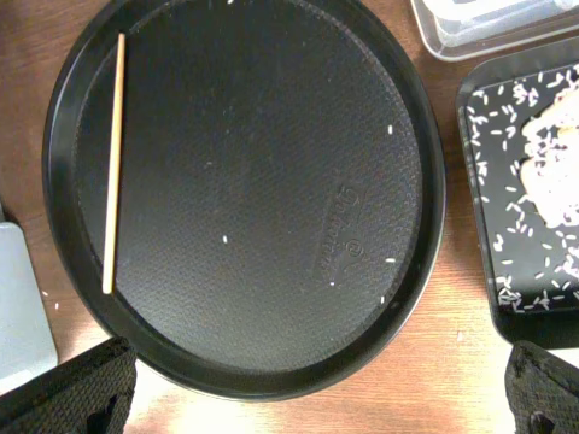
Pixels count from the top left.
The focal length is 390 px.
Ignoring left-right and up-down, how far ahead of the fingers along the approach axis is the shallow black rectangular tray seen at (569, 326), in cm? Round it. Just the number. 14
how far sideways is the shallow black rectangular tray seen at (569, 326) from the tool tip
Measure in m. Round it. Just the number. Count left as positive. -0.17
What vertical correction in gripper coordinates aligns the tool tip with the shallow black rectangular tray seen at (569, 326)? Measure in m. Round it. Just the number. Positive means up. -0.11
